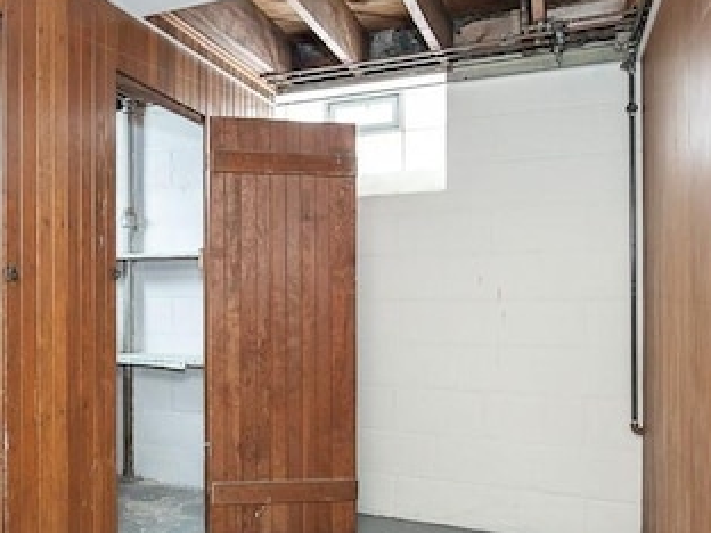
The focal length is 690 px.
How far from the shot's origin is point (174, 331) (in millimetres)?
4128

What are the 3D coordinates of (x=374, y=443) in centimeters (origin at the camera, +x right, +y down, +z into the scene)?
(9, 95, 374)

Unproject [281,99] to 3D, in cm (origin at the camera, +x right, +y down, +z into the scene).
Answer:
(-44, -95, 398)

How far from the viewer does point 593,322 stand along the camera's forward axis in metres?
3.48

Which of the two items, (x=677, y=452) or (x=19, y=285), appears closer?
(x=19, y=285)

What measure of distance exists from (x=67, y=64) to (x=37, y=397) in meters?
1.11

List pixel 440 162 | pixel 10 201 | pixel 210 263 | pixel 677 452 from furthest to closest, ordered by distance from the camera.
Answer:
pixel 440 162, pixel 210 263, pixel 677 452, pixel 10 201

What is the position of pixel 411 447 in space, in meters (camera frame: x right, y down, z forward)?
(0.27, 0.96, 3.69)

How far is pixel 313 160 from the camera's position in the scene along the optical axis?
10.9 feet

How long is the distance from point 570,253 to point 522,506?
4.09 feet

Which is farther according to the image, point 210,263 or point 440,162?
point 440,162

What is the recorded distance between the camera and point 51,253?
2.10m

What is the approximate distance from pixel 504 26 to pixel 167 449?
9.91ft

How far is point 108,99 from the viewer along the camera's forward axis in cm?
243

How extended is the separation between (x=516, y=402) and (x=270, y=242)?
1446 millimetres

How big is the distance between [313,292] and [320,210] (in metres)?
0.39

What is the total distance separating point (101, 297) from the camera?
7.79 feet

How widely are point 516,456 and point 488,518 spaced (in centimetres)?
35

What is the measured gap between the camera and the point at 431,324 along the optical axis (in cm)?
370

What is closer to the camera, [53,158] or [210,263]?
[53,158]

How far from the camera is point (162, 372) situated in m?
4.10

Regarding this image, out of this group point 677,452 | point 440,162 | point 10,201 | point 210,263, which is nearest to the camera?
point 10,201

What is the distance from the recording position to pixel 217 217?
10.3 feet
